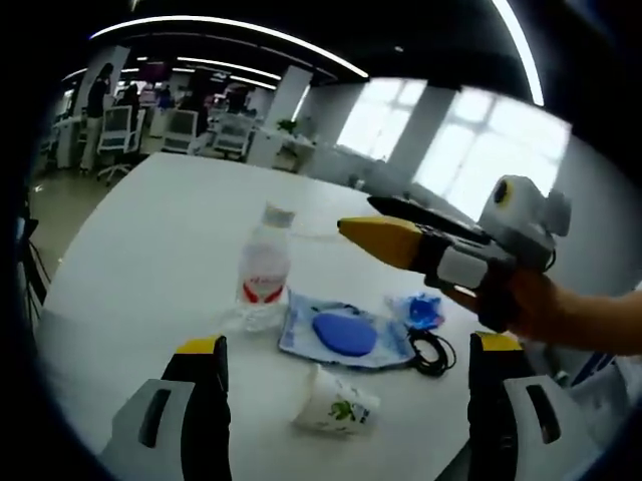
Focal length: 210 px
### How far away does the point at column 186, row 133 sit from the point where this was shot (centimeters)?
roughly 160.8 cm

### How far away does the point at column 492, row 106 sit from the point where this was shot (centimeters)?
roughly 181.2 cm

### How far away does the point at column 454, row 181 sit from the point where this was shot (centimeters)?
roughly 235.7 cm

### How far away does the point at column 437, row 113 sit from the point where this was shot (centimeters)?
roughly 245.9 cm

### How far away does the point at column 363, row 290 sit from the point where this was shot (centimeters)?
roughly 44.7 cm

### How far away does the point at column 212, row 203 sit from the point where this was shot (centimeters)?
roughly 47.4 cm

